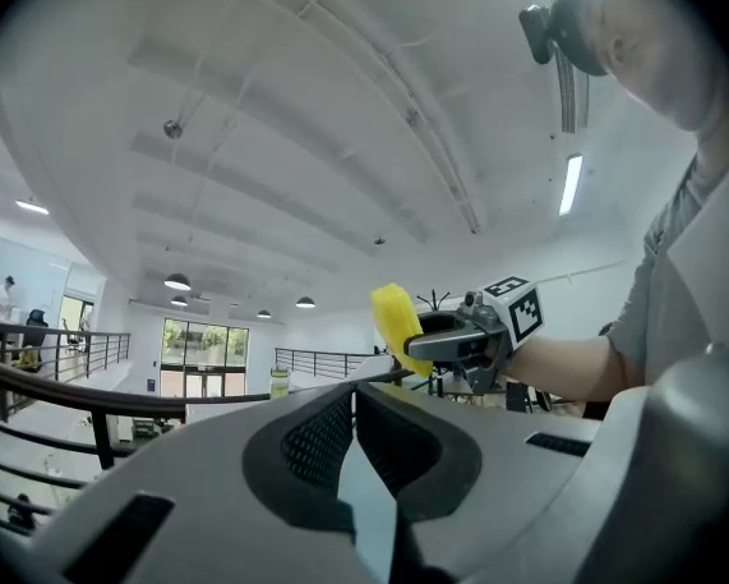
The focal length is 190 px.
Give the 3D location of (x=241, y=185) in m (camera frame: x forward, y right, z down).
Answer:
(2.566, -1.992, -1.752)

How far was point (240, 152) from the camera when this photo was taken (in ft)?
6.683

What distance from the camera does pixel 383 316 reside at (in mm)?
215

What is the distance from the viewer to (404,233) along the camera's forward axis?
4.291 m

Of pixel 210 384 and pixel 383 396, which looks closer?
pixel 383 396

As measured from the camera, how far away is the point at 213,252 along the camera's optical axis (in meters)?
4.001

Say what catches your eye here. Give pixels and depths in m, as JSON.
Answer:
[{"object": "corn cob", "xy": [393, 325], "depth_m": 0.216}]

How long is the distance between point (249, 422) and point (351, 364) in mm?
5535

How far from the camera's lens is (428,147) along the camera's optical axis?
2.025m

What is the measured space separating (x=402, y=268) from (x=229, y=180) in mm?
4165

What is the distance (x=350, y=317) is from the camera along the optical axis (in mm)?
5580

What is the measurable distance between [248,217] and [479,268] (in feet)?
16.170

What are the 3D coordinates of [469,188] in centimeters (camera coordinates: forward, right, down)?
(269.8, 170.1, -164.5)

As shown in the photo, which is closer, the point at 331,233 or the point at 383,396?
the point at 383,396

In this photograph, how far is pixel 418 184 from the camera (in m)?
2.878

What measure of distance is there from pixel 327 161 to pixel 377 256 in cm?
317.8

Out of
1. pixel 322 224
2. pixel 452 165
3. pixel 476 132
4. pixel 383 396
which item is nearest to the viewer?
pixel 383 396

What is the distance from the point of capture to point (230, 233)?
3503 millimetres
